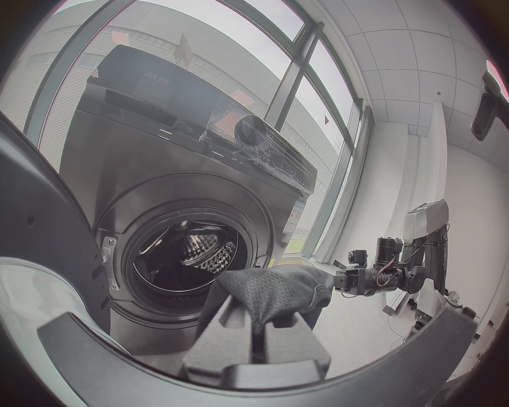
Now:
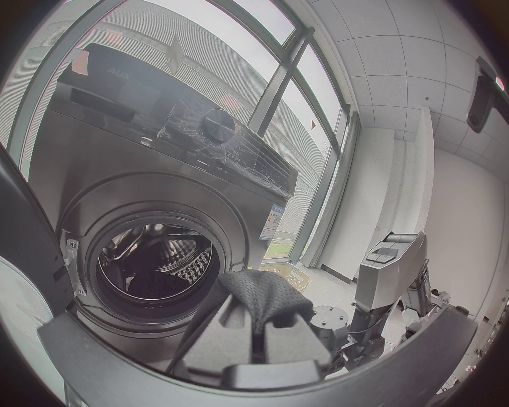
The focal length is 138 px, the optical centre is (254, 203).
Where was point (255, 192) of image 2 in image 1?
[281, 190]
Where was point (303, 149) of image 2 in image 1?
[316, 145]
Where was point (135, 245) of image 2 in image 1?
[160, 240]
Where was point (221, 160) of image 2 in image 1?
[254, 161]
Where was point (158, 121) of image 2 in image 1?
[199, 126]
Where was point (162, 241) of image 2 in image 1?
[185, 236]
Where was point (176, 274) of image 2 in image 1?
[198, 267]
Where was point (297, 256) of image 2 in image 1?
[310, 252]
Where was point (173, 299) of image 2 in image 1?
[199, 291]
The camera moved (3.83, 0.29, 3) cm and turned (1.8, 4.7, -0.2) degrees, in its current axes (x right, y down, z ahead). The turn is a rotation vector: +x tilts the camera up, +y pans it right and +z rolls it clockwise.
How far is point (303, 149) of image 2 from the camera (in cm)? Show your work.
Match in image 1: (316, 145)
Lens distortion: too large to triangulate
Depth: about 146.7 cm
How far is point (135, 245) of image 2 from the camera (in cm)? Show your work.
Match in image 1: (160, 240)
Lens distortion: too large to triangulate
Depth: about 40.6 cm
